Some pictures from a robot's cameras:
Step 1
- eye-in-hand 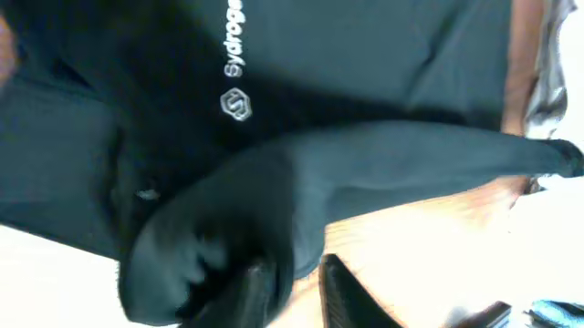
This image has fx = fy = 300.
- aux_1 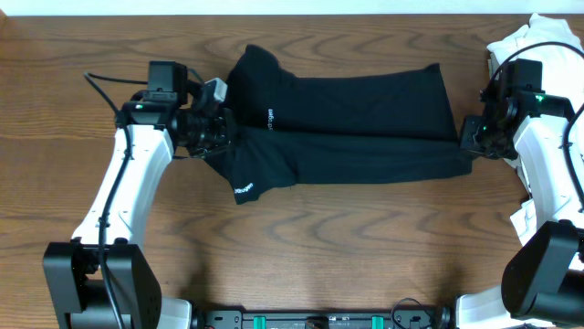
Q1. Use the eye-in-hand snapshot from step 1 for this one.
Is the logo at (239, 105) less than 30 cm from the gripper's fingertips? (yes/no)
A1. yes

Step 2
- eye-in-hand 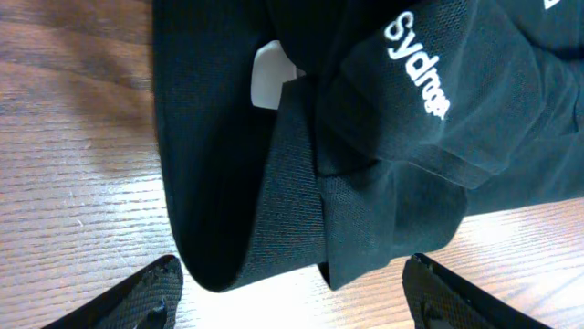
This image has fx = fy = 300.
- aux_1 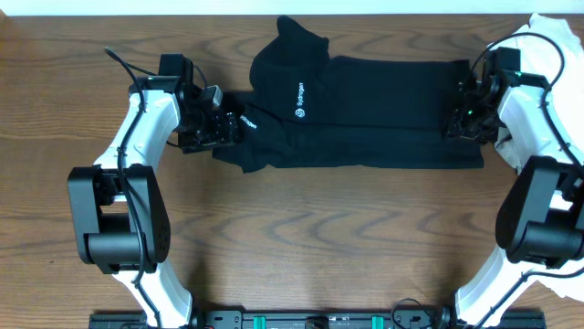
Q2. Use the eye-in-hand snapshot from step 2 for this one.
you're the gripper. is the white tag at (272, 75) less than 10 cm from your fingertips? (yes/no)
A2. yes

